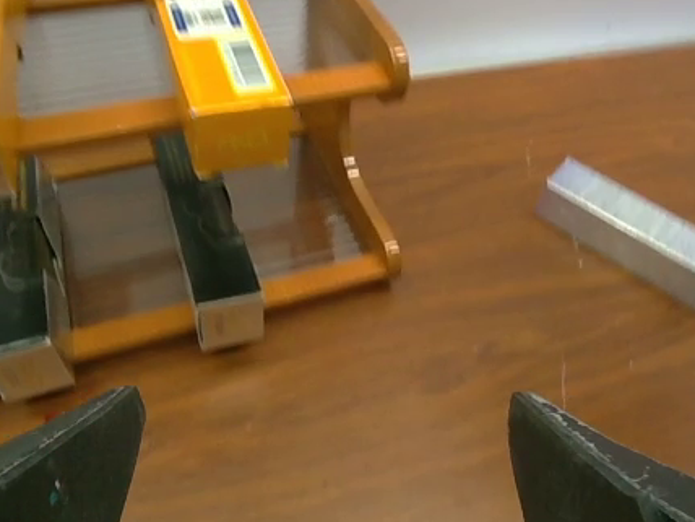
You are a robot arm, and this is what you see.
how far away is the spot at column 106, row 108 from the camera in this shot
A rough figure will do.
=> I'd say 34 cm.
Distance from the spot at column 478, row 134 to the spot at column 317, row 36? A rough figure will do.
=> Somewhere around 24 cm.
Tell which is farther away: the spot at column 452, row 282 or the spot at column 478, row 134.
=> It's the spot at column 478, row 134.
What is the depth value of the spot at column 244, row 451? A rough figure will do.
=> Its depth is about 39 cm.
Depth of the spot at column 317, row 36 from the viewer? A rough figure will do.
=> Looks like 42 cm.
